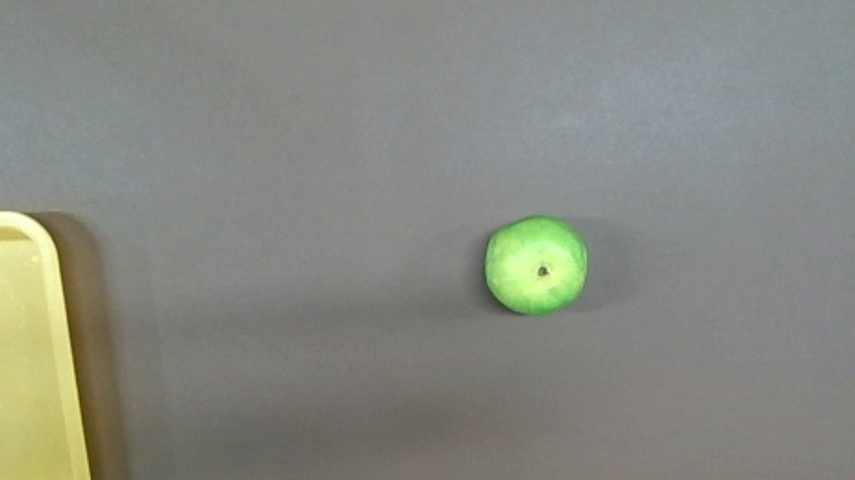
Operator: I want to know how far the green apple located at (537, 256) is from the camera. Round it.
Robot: 52 centimetres.
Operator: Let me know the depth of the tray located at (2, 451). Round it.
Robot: 63 centimetres.
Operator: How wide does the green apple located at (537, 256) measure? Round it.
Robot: 7 centimetres.
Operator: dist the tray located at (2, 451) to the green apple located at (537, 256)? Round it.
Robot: 51 centimetres.
